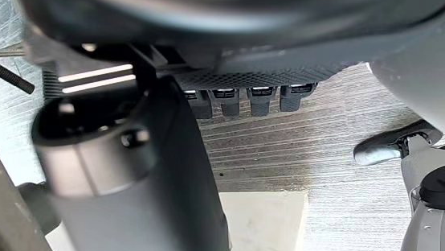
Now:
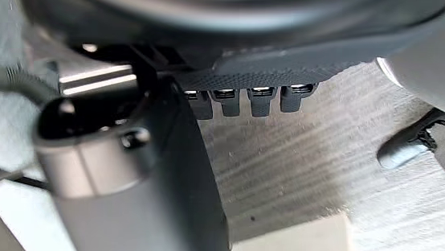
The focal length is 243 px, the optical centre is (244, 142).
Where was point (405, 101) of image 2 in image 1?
[400, 106]
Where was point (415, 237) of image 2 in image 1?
[359, 229]
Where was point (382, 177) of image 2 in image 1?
[352, 170]
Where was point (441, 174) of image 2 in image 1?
[403, 181]
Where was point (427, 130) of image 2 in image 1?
[407, 138]
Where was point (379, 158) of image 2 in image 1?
[355, 153]
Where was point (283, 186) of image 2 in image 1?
[259, 152]
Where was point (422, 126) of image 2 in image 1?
[404, 133]
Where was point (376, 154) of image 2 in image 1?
[354, 147]
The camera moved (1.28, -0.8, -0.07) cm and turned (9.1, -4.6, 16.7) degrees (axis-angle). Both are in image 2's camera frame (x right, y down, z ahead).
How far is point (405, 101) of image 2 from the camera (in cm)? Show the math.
Same point in image 1: (400, 106)
Lens distortion: small
Without the rotation = (400, 106) rotated by (-9.1, 4.6, -16.7) degrees = (412, 96)
Disparity in x = 412 - 405 = 7 px, too small to triangulate
Depth by eye ≈ 56.1 cm
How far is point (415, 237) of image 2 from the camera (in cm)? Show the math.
Same point in image 1: (359, 229)
Lens distortion: small
Without the rotation = (359, 229) rotated by (-9.1, 4.6, -16.7) degrees = (421, 235)
Disparity in x = 421 - 415 = 6 px, too small to triangulate
Depth by eye ≈ 70.7 cm
